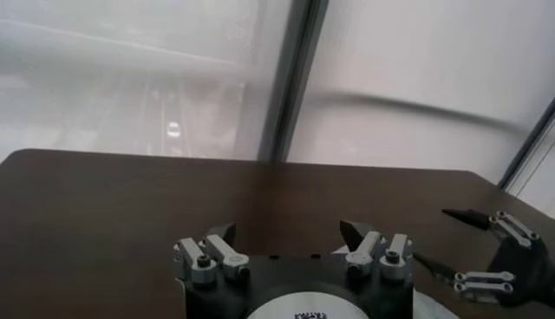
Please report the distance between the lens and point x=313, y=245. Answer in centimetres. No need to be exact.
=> about 51 centimetres
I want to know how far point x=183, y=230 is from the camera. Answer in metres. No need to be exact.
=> about 0.47 metres
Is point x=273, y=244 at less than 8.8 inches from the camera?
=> no
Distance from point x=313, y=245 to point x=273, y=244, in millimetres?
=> about 74 millimetres
